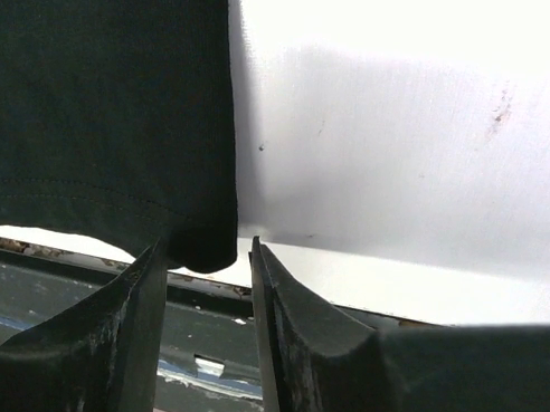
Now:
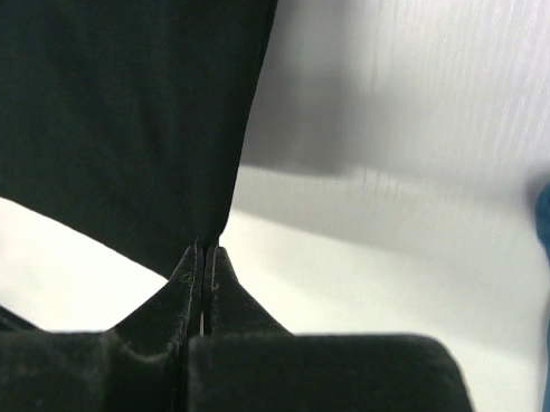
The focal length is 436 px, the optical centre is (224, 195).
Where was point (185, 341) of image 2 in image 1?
on the gripper
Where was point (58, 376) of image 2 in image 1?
on the gripper
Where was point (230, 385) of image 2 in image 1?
on the gripper
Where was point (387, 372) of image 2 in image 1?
on the gripper
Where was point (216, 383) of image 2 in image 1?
on the gripper
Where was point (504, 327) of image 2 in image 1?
out of view
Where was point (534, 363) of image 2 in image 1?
out of view
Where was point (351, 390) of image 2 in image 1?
on the gripper
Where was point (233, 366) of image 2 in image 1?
on the gripper
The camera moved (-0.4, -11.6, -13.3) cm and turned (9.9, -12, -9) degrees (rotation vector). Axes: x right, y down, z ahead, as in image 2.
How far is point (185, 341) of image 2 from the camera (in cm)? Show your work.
In image 1: it moves with the camera, so can't triangulate
Depth by eye ≈ 7.2 cm
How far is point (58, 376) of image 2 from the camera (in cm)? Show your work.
In image 1: it moves with the camera, so can't triangulate
Depth by eye ≈ 3.1 cm
